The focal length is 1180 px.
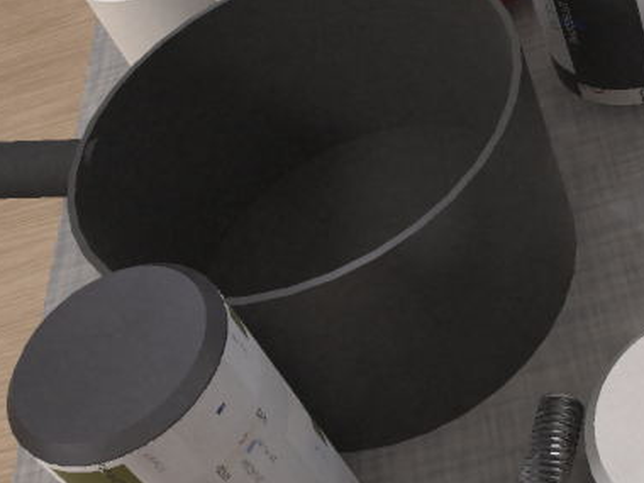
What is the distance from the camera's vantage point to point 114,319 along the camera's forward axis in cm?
34.4

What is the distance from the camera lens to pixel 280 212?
52.4 centimetres

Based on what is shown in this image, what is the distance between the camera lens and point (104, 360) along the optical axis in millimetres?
335

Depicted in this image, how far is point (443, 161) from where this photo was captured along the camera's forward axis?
50.6 cm

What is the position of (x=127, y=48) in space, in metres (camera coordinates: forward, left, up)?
(0.540, 0.086, 0.087)

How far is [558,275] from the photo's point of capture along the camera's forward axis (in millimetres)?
430

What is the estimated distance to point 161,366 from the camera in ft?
1.07

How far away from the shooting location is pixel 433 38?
0.48m

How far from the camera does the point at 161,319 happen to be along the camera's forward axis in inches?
13.25

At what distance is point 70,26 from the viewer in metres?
1.93
